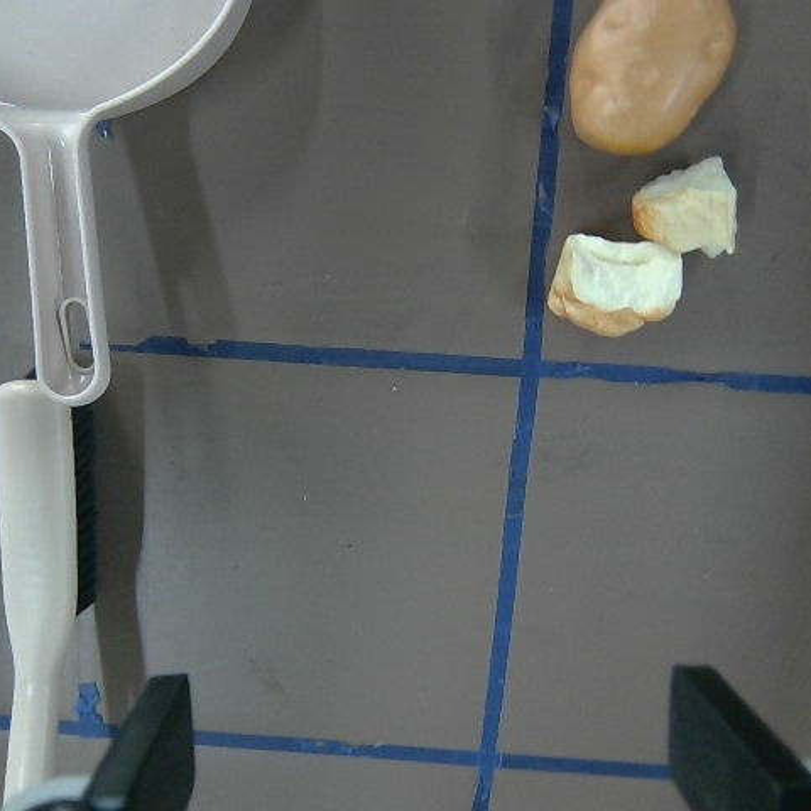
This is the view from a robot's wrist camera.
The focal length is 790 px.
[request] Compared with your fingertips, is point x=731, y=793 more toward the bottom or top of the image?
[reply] bottom
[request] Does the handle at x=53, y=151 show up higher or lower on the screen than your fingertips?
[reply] higher
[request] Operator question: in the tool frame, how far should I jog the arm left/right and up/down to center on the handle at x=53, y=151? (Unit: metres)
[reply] left: 0.151 metres, up: 0.150 metres
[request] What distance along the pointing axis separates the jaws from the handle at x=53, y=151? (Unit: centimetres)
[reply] 19.8 centimetres
